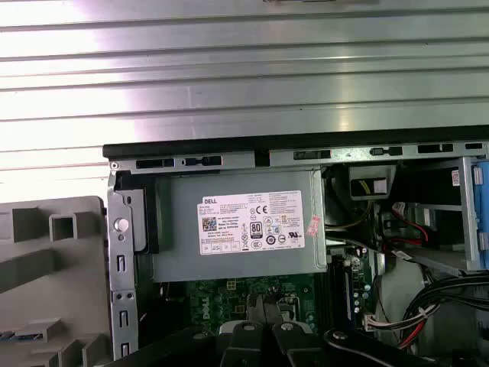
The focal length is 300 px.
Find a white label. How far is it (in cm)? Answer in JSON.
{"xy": [252, 221], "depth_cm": 22.4}
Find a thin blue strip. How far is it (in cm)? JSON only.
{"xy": [12, 338], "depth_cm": 34.3}
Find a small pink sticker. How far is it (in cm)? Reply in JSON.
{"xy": [312, 224], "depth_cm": 22.5}
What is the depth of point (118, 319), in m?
0.21
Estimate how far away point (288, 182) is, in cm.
22.5
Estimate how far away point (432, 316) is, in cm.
38.4
